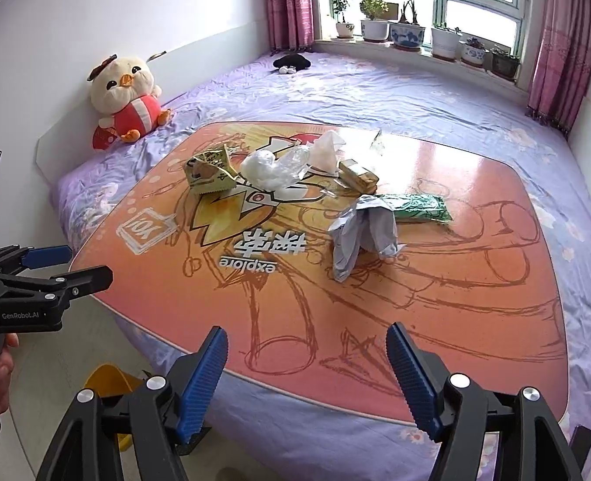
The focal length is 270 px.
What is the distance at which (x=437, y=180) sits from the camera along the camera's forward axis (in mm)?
294

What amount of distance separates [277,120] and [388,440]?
3.452ft

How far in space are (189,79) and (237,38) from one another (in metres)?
0.464

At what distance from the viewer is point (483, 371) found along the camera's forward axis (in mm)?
145

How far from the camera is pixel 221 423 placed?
35.4 cm

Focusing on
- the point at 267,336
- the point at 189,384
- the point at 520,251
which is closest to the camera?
the point at 189,384

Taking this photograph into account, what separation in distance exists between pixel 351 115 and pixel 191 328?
3.279 ft

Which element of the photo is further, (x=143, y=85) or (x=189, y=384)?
(x=143, y=85)

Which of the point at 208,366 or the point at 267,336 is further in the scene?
the point at 267,336

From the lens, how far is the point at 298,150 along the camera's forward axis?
0.917 feet

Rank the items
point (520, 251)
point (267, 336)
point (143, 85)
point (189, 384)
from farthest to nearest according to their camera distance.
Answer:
point (143, 85), point (520, 251), point (267, 336), point (189, 384)

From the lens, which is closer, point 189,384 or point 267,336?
point 189,384

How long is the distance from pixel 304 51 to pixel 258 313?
6.664 feet

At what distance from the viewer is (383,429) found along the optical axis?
0.314m

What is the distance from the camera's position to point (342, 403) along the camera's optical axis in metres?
0.151

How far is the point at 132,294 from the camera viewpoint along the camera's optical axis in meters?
0.226

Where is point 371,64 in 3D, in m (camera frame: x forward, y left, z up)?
(1.407, -0.463, 1.140)

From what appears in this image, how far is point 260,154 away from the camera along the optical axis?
0.283 m

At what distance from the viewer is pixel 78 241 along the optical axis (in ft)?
2.234

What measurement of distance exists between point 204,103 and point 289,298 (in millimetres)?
1291

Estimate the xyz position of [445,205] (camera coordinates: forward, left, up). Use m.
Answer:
(0.259, -0.162, 0.041)

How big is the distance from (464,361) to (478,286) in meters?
0.072

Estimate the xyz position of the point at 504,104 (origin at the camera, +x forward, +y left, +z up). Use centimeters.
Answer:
(103.3, -116.1, 80.6)
